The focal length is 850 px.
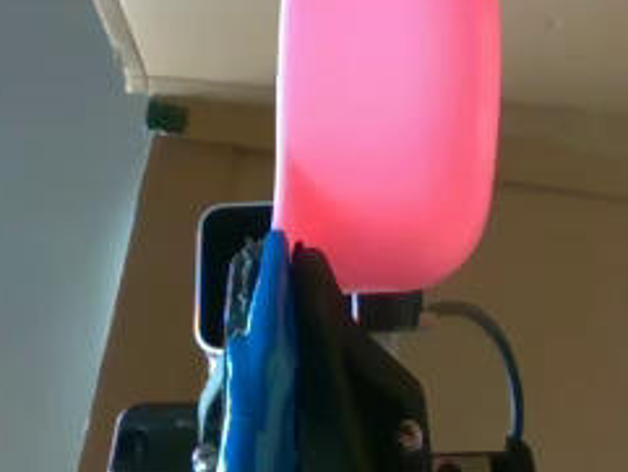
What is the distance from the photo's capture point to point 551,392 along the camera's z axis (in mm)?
1015

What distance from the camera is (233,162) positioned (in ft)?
3.811

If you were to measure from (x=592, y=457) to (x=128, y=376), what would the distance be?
1.858 feet

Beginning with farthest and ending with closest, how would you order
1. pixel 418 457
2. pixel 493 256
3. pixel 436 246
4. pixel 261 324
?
pixel 493 256 → pixel 418 457 → pixel 436 246 → pixel 261 324

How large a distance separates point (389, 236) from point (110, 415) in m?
0.983

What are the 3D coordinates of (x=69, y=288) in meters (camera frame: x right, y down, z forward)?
(-0.662, 0.141, 2.234)

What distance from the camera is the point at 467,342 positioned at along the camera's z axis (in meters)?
1.046

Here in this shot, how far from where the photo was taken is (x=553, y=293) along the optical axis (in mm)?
1056

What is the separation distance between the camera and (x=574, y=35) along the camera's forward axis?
3.206 ft

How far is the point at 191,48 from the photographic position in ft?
3.671

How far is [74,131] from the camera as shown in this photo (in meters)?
2.370

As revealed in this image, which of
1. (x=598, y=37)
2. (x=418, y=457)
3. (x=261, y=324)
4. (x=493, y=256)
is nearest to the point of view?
(x=261, y=324)

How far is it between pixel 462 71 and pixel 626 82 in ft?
3.209

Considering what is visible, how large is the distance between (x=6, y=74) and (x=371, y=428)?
2506 mm

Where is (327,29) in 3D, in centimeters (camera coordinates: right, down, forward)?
(0.2, -3.4, 14.0)

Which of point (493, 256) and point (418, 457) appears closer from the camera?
point (418, 457)

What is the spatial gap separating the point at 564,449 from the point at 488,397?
10.1 cm

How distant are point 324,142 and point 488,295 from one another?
0.956 meters

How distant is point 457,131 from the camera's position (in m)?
0.141

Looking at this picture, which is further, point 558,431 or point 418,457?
point 558,431

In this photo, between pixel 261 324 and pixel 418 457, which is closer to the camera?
pixel 261 324

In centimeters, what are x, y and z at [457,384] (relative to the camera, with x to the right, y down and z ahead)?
(17.0, 17.9, 102.9)

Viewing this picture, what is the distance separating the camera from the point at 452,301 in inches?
41.12
